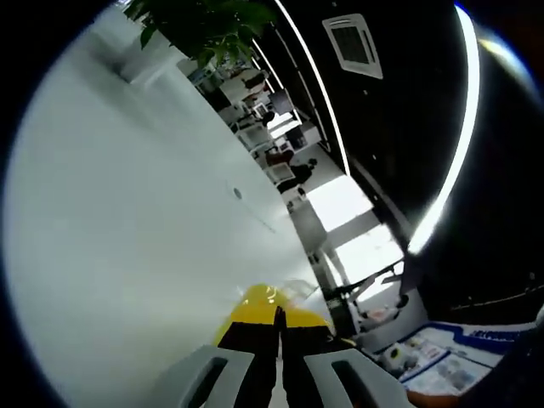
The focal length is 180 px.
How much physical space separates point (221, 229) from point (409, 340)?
4281mm

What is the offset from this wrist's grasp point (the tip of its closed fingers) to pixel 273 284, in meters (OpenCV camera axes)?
(-0.018, 0.105, 0.310)

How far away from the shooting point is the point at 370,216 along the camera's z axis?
4873 millimetres

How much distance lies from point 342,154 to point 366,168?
31.52 inches

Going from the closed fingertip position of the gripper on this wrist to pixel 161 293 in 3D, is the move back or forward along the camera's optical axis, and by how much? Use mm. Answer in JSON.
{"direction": "forward", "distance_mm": 27}

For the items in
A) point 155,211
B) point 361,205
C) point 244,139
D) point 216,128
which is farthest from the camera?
point 361,205

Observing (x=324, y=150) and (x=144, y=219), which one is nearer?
(x=144, y=219)

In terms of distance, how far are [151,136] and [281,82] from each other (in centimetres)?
709.0

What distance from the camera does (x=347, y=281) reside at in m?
4.347

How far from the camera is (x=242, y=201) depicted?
53.3cm

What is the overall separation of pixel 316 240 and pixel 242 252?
4.675ft

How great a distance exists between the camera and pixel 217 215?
0.355m

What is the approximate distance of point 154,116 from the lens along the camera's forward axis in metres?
0.258

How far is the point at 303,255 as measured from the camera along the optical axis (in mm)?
975

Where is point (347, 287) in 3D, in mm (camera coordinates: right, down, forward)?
(429, 427, 1068)

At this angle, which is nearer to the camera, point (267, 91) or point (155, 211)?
point (155, 211)

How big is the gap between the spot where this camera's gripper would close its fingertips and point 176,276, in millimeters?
140

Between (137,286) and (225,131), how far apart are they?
80.9 cm

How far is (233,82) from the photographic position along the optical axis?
178.9cm

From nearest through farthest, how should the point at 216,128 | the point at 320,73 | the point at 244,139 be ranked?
the point at 216,128 < the point at 244,139 < the point at 320,73

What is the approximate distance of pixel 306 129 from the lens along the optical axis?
576.6 cm

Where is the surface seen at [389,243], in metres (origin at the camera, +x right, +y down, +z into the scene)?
(3.004, 0.589, 4.337)

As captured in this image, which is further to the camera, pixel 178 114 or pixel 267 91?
pixel 267 91

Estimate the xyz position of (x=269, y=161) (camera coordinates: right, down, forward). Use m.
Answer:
(-0.232, -1.138, 3.214)

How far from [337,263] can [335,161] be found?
3.597 metres

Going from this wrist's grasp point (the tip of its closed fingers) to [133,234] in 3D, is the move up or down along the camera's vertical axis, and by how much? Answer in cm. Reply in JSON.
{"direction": "up", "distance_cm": 3.7}

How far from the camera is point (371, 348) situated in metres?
3.074
